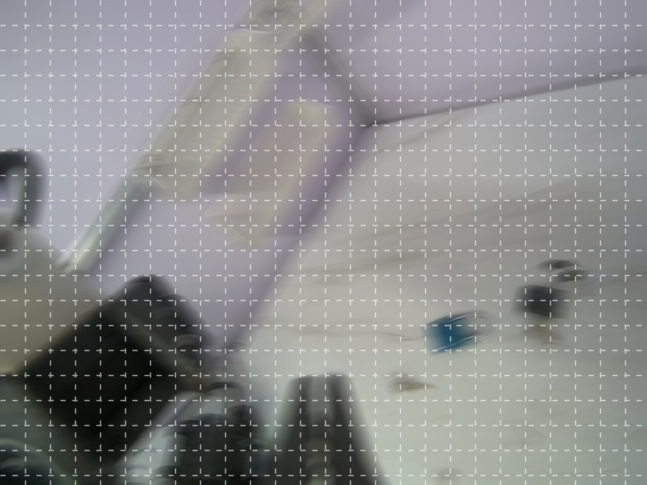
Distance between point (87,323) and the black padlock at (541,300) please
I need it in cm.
I get 39.6 cm.
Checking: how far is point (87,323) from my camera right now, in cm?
I'd estimate 14.0 cm.
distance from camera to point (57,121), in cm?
Its depth is about 47.8 cm.
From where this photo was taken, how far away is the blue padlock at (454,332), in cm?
The camera is 34.6 cm from the blue padlock at (454,332).
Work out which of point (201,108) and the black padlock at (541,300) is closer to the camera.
That would be the black padlock at (541,300).
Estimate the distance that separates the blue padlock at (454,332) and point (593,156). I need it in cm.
About 27.1 cm apart.
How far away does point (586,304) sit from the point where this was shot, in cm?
I'd estimate 28.5 cm.
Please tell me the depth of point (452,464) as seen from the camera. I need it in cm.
I'd say 29.7 cm.
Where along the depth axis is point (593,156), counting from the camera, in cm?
Close to 34.7 cm.
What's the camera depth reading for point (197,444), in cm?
Its depth is about 40.0 cm.
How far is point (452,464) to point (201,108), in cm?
Looks like 67.7 cm.
